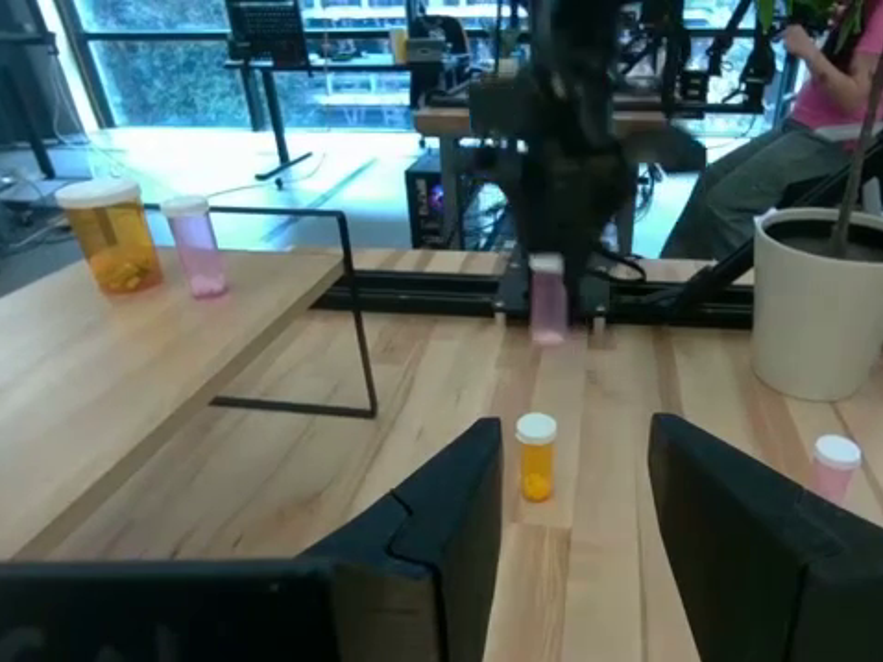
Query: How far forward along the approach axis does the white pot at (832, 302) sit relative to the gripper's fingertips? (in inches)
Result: approximately 14.1 in
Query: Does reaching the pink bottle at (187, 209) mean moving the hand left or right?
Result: left
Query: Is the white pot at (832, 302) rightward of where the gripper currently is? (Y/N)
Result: Y
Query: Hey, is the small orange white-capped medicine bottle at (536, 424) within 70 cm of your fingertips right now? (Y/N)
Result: Y
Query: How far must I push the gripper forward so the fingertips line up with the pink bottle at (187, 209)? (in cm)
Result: approximately 26.4 cm
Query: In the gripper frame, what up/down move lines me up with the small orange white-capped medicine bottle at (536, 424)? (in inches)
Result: down 5.4 in
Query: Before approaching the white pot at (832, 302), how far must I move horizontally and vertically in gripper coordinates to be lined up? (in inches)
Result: right 9.3 in and down 3.1 in
